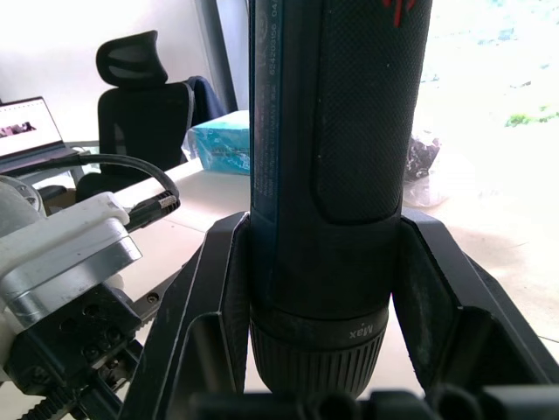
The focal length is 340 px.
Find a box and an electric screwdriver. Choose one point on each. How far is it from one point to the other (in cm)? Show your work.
Box: at (220, 140), depth: about 65.5 cm
Electric screwdriver: at (336, 65), depth: about 6.0 cm
Offset across the image: about 16.1 cm
Depth offset = 65.5 - 6.0 = 59.5 cm
Distance = sqrt(offset across the image^2 + depth offset^2) = sqrt(16.1^2 + 59.5^2) = 61.6 cm
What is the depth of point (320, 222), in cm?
7.0
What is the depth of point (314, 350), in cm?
8.2
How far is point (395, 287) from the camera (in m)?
0.085
